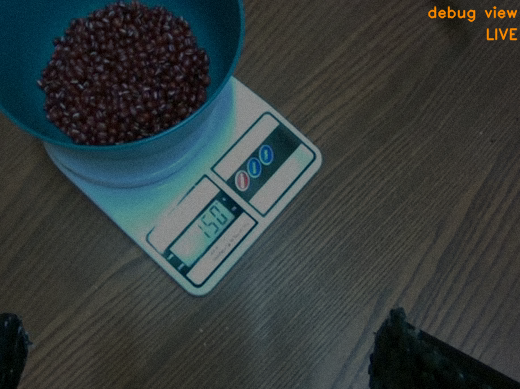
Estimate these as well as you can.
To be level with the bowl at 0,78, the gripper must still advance 0.183m.
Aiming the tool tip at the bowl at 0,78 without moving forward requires 0.136m to the left and 0.041m up.
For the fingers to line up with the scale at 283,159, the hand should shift 0.061m to the right.
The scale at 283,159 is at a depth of 0.290m.
